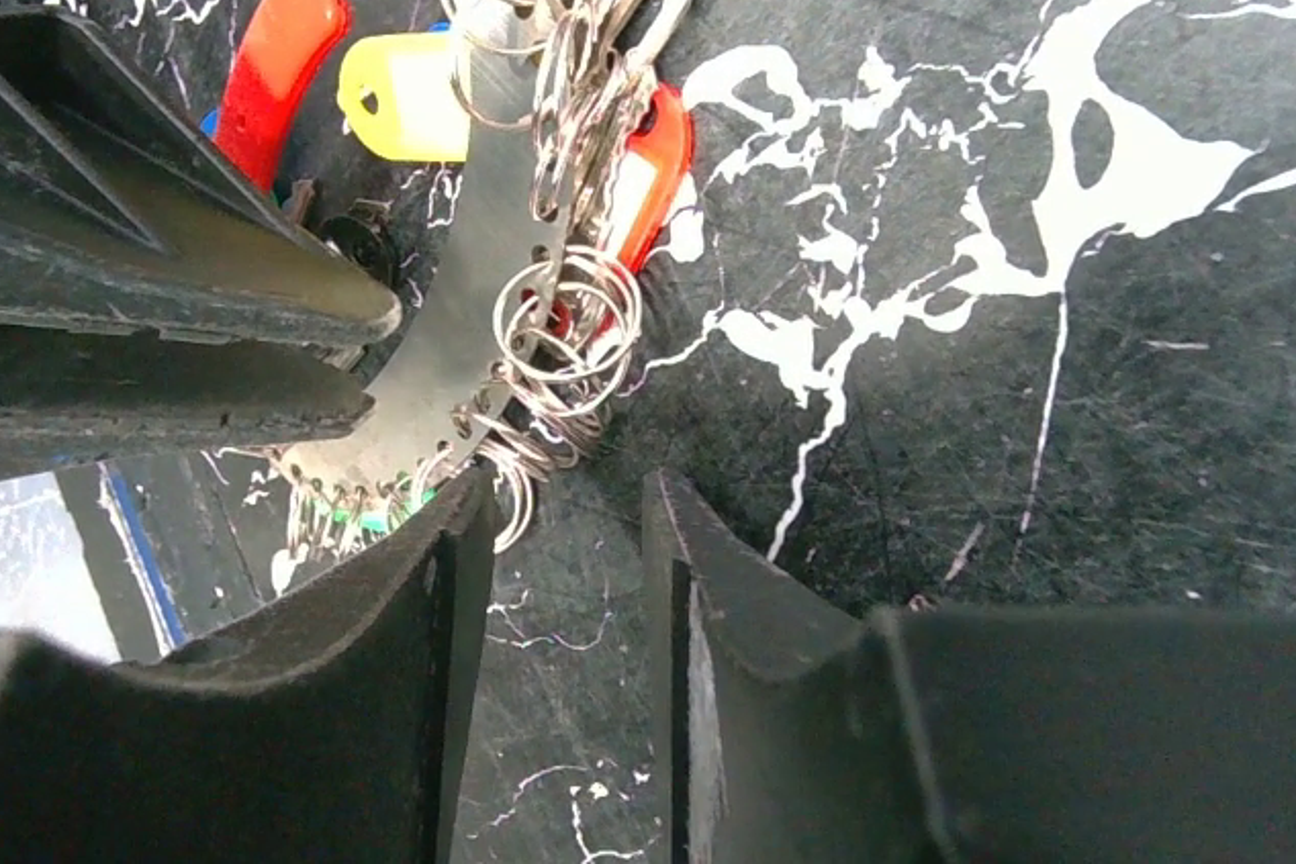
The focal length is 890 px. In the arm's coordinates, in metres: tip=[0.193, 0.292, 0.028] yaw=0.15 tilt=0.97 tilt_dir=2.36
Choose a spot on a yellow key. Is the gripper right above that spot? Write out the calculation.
Yellow key: at (407, 119)
Spot straight below the gripper: (618, 471)
Gap right in the picture ≈ -0.034 m
Gap up in the picture ≈ 0.063 m
Picture right, in the arm's axes = (cos(yaw), sin(yaw)) = (cos(0.15), sin(0.15)) = (0.989, 0.149)
Picture up, in the arm's axes = (-sin(yaw), cos(yaw)) = (-0.149, 0.989)
Move = gap right * picture right + gap up * picture up = -0.034 * (0.989, 0.149) + 0.063 * (-0.149, 0.989) = (-0.043, 0.057) m
Target = tip + move = (0.193, 0.292) + (-0.043, 0.057) = (0.150, 0.349) m
Distance to move = sqrt((-0.043)^2 + 0.057^2) = 0.071 m
Lined up (within 0.02 m)? 0.071 >= 0.02, so no
